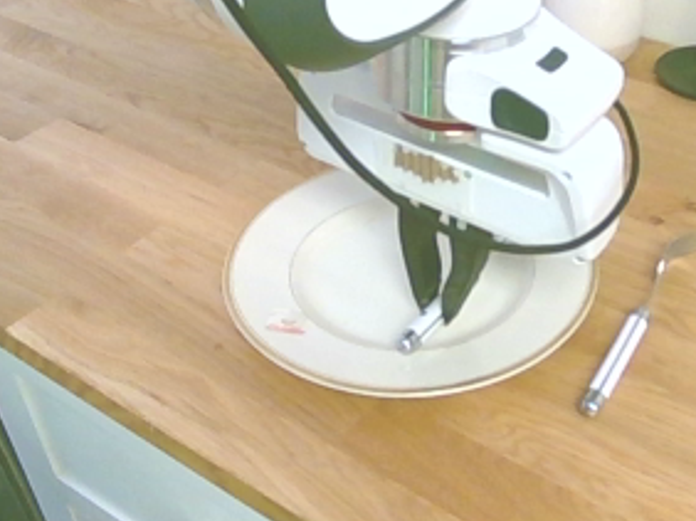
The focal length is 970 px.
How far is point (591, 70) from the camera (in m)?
0.48
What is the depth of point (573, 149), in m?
0.48
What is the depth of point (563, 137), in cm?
45.6
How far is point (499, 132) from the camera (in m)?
0.47
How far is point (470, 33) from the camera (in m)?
0.45
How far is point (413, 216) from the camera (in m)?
0.58
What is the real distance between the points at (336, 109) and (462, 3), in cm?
16.5
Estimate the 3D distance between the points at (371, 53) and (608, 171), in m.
0.16
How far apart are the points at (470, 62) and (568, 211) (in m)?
0.09
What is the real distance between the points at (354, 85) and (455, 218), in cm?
9.4
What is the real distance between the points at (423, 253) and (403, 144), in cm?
8.0
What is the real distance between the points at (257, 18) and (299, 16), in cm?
1.7
